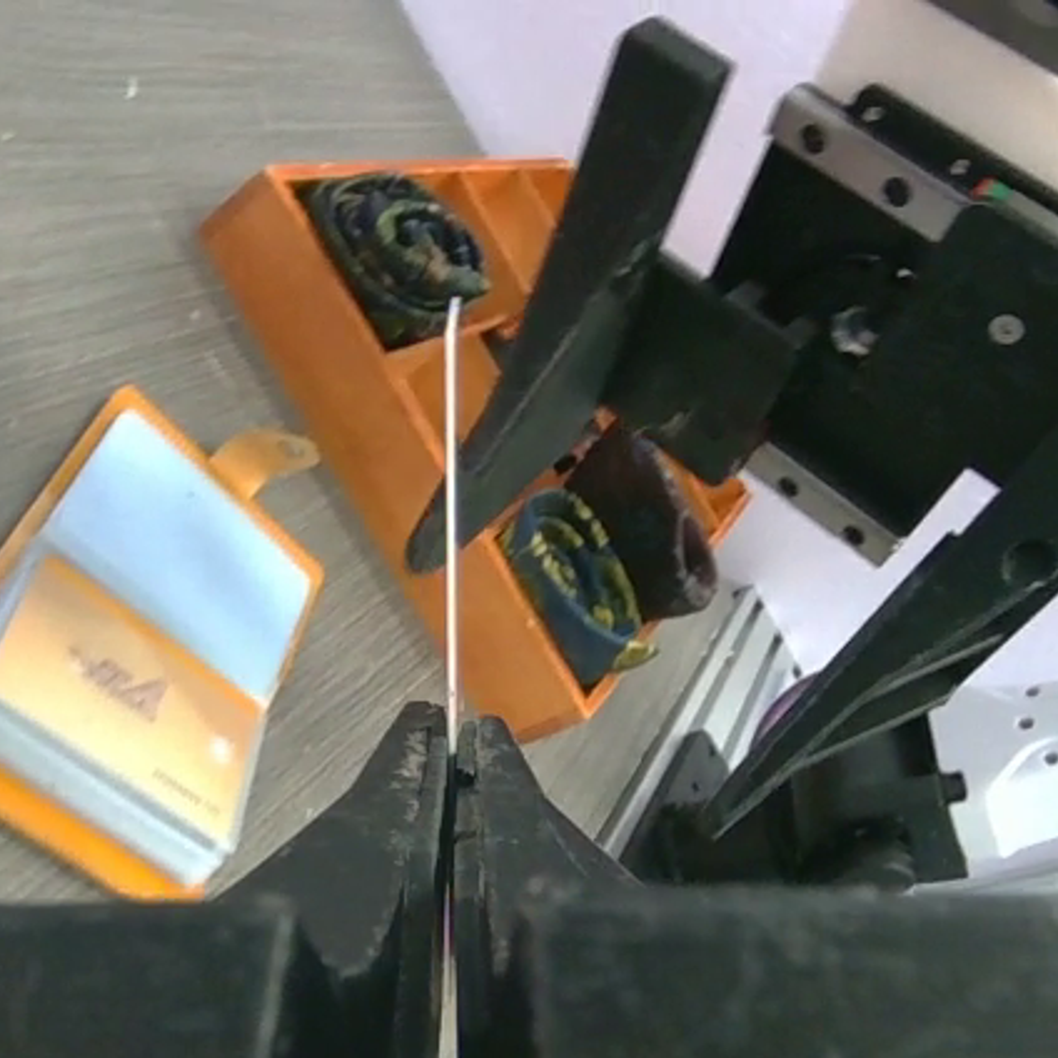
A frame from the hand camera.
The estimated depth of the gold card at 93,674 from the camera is 310 mm.
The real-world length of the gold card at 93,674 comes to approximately 85 mm.
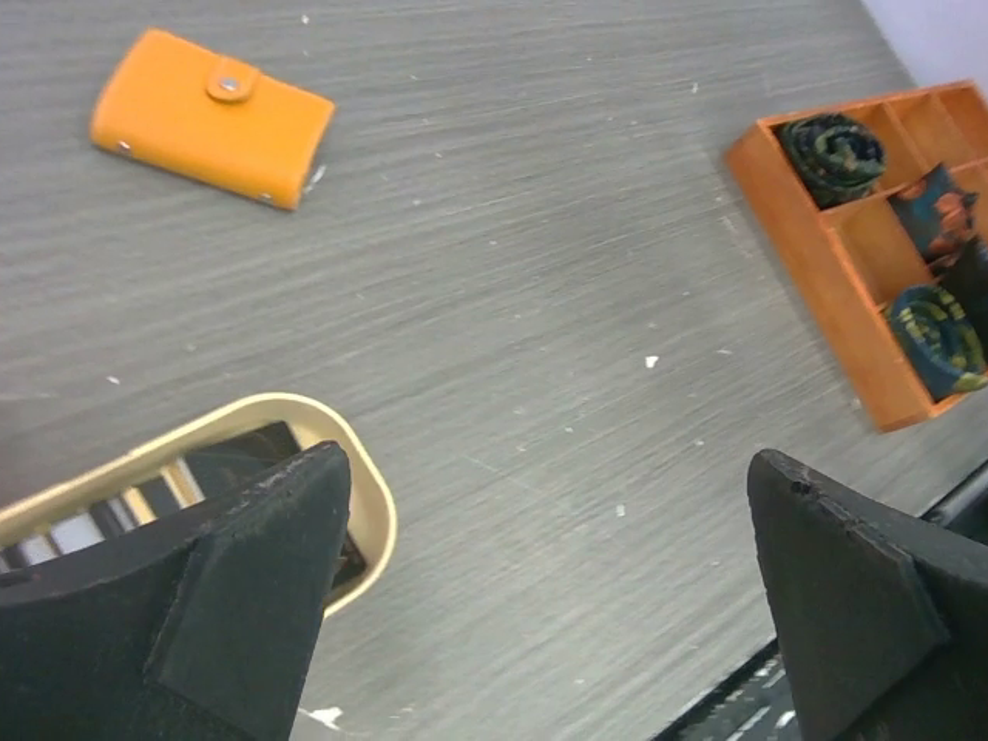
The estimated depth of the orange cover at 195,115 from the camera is 350 mm.
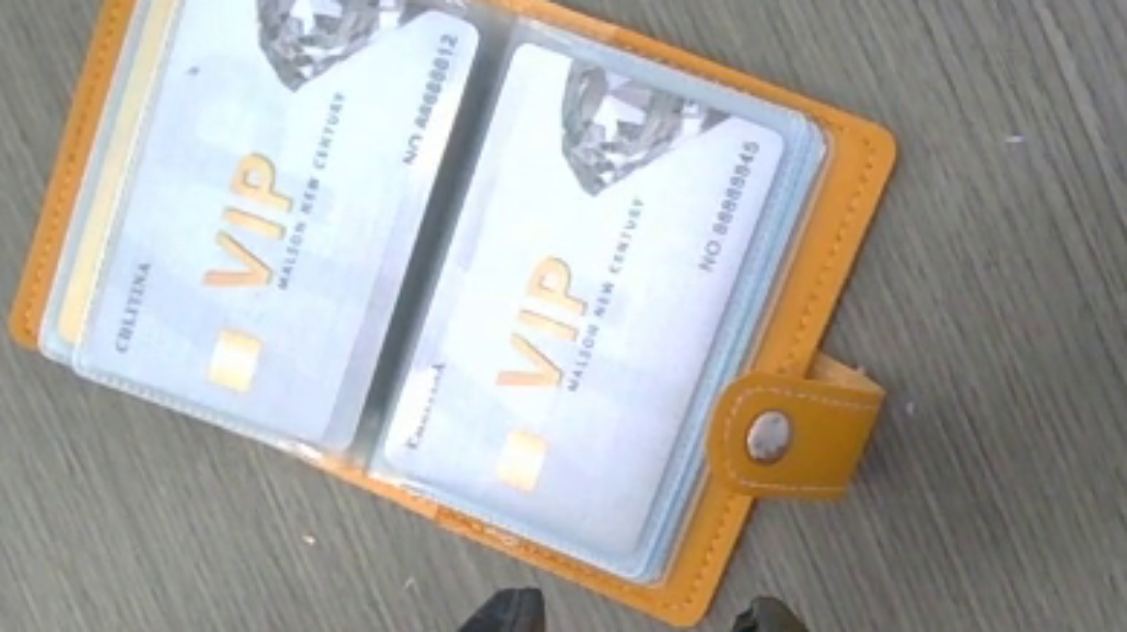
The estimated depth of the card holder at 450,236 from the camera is 239 mm.
